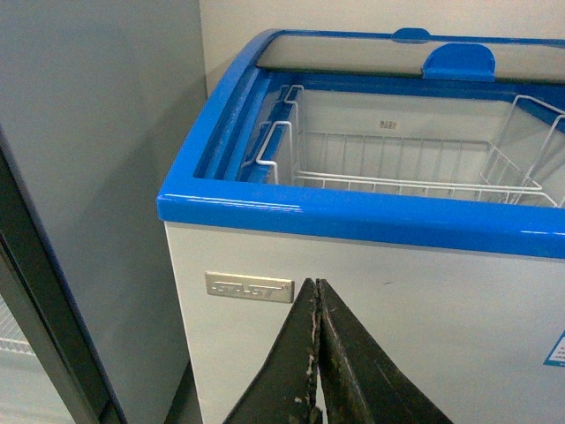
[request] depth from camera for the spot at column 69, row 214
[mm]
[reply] The camera is 411 millimetres from the spot at column 69, row 214.
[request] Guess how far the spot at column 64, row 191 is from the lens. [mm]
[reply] Looks like 400 millimetres.
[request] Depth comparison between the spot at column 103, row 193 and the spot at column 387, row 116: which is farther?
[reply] The farther one is the spot at column 387, row 116.
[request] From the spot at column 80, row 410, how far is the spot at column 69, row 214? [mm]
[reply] Approximately 300 millimetres.
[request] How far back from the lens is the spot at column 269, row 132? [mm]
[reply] The spot at column 269, row 132 sits about 453 millimetres away.
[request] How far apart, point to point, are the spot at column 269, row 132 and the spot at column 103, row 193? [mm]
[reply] Close to 234 millimetres.
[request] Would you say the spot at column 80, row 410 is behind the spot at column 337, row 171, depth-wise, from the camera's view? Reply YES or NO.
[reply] NO
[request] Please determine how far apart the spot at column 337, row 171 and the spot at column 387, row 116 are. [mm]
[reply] 158 millimetres or so.
